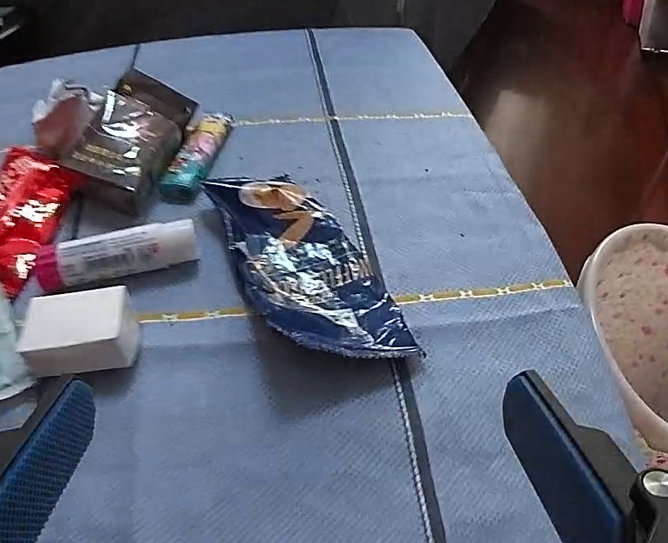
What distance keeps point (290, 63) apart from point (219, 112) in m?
0.090

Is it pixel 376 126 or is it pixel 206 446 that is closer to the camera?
pixel 206 446

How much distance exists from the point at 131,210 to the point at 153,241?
0.049 m

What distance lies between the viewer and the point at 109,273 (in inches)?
9.20

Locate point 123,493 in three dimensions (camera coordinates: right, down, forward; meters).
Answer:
(-0.083, 0.092, 0.177)

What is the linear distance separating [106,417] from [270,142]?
203 millimetres

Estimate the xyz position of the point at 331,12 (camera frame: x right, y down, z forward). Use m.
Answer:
(0.000, -0.288, 0.509)

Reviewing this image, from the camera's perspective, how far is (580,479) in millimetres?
79

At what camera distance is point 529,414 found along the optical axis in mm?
101

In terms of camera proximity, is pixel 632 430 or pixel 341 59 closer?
pixel 632 430

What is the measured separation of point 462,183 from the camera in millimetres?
302

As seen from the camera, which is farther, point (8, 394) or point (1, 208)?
point (1, 208)

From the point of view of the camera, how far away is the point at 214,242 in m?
0.264

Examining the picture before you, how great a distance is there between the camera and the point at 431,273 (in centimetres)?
25.7

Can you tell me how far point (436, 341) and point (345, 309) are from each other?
1.78 inches

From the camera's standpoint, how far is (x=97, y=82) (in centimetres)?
37.7

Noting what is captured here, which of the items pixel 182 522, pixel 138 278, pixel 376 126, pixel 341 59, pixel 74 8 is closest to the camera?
pixel 182 522

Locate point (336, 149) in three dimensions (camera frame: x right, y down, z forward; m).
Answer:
(0.002, -0.079, 0.319)

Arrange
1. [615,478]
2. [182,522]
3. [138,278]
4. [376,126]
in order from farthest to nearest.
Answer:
[376,126]
[138,278]
[182,522]
[615,478]

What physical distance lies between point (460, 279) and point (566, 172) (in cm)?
104.9

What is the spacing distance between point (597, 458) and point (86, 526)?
0.183 metres

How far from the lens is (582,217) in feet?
3.401

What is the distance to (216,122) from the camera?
31.9 cm
